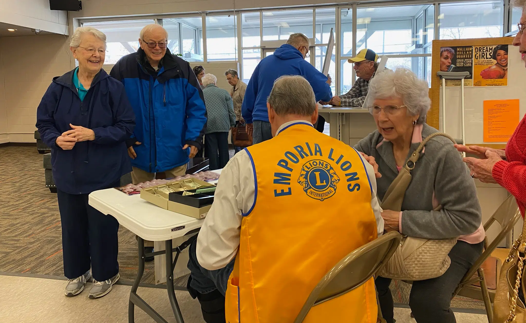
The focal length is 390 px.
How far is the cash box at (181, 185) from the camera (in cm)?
159.1
